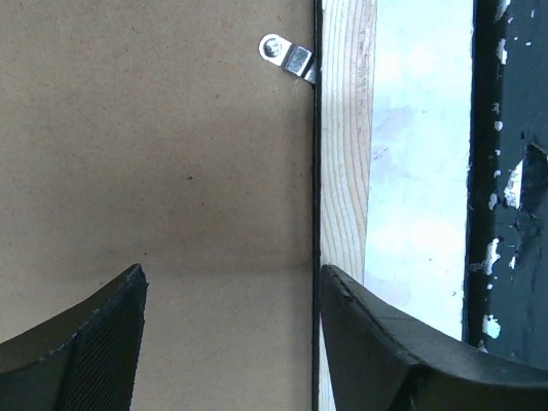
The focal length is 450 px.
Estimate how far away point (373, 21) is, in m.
0.139
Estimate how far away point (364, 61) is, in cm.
14.1
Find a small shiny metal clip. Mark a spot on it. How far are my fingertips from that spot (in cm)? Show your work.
Where the fingertips would meet: at (233, 277), depth ~ 14.9 cm
Small shiny metal clip: at (282, 52), depth ~ 14.2 cm
Ahead = object depth - fingertip depth = 14.2 - 14.9 = -0.7 cm
Right of the fingertips ~ 1.6 cm
Down from the fingertips ~ -7.3 cm
Total distance = sqrt(ahead**2 + right**2 + down**2) = sqrt((-0.7)**2 + 1.6**2 + (-7.3)**2) = 7.5 cm
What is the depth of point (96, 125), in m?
0.148
